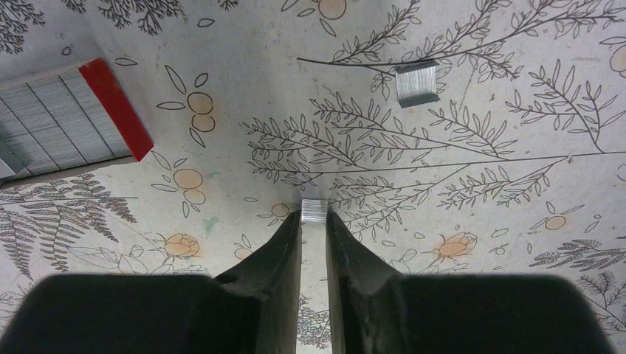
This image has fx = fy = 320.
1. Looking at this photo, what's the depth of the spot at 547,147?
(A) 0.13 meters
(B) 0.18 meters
A
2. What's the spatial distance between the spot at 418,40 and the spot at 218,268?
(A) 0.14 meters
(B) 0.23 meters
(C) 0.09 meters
A
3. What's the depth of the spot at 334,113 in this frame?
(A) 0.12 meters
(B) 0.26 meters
A
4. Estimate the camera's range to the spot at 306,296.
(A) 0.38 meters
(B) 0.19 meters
B
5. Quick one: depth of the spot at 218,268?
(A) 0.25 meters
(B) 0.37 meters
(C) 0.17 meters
C
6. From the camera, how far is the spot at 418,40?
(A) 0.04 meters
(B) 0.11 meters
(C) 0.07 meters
B
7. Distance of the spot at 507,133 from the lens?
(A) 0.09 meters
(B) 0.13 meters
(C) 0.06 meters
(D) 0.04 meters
B
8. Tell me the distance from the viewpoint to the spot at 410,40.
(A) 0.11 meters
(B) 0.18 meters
A
